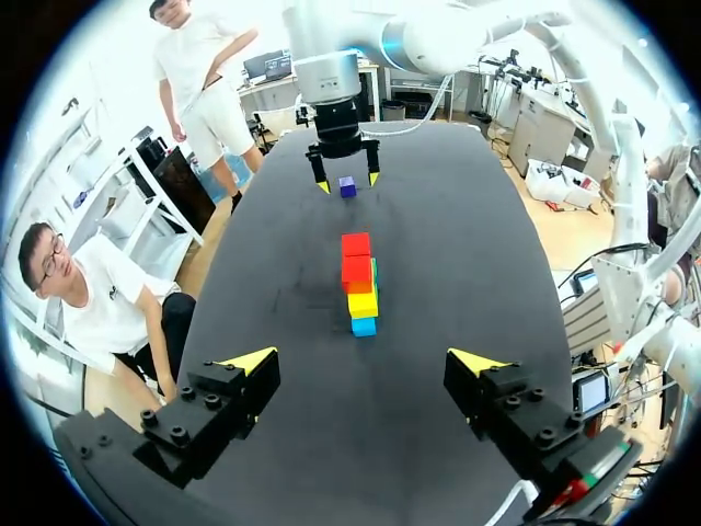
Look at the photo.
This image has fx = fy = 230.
**Question:** Where along the depth axis is point x=248, y=413, counting from the camera?
**Answer:** The camera is 0.07 meters from point x=248, y=413.

**Question:** From where this photo was taken, how far away is point x=393, y=93?
**Answer:** 2.14 meters.

**Question:** If you measured straight from point x=437, y=252 to point x=464, y=113 with a ruler, what would you get?
**Answer:** Somewhere around 3.04 meters.

**Question:** What is the distance between the camera and point x=464, y=113?
**Answer:** Roughly 2.30 meters.

**Question:** How far is point x=437, y=252 from me, looking through this camera?
**Answer:** About 0.38 meters.

**Question:** Report the depth value at point x=518, y=129.
**Answer:** I'd estimate 1.43 meters.

**Question:** depth from camera for point x=456, y=197
**Answer:** About 0.44 meters.

